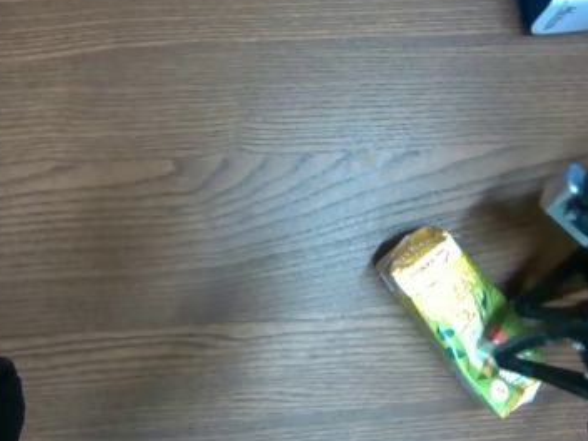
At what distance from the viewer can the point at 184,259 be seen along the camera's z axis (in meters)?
0.40

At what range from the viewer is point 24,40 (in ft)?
1.31

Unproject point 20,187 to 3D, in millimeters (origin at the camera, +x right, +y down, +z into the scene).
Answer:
(-198, -24, 394)

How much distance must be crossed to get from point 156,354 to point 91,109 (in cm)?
18.7

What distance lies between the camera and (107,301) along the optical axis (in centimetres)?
39.5

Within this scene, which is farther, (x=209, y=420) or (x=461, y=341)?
(x=209, y=420)

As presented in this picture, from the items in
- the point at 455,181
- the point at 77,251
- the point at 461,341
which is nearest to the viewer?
the point at 461,341

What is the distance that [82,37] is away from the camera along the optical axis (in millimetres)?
403

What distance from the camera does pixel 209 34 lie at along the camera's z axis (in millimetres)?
411

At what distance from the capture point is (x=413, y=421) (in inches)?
16.14

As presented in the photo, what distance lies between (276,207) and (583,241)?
207 mm

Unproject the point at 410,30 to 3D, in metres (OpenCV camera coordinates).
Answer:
(0.093, -0.151, 0.425)

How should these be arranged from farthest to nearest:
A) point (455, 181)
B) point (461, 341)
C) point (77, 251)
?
1. point (455, 181)
2. point (77, 251)
3. point (461, 341)

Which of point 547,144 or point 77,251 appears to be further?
point 547,144

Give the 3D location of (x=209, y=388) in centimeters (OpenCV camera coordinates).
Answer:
(-6.1, 12.1, 39.9)

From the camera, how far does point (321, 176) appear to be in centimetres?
41.3

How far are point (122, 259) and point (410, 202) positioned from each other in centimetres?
21.9

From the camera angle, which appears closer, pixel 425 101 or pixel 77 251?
pixel 77 251

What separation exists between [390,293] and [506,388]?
10.3 cm

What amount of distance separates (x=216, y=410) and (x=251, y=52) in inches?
10.53

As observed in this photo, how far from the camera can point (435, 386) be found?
0.41 metres

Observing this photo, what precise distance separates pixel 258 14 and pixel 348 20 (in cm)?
7.1

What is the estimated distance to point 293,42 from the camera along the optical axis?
41.6cm
